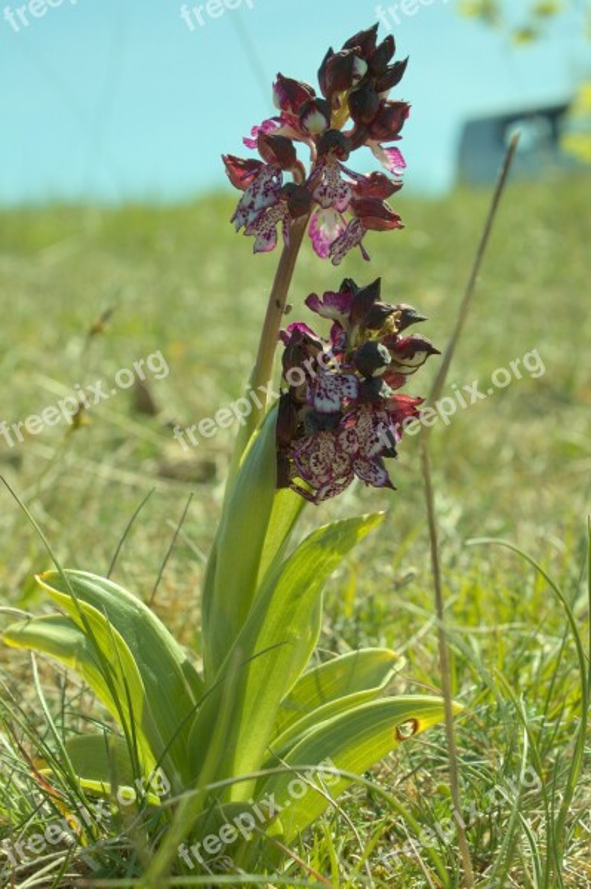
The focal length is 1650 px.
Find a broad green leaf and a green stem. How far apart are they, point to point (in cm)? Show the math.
Broad green leaf: at (274, 651), depth ≈ 62.3 cm
Green stem: at (268, 343), depth ≈ 61.3 cm
Offset across the image ≈ 11.6 cm
Depth offset = 62.3 - 61.3 = 1.0 cm
Distance = √(offset across the image² + depth offset²) = √(11.6² + 1.0²) = 11.6 cm
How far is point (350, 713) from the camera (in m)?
0.61
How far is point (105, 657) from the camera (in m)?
0.62
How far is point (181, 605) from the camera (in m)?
0.85
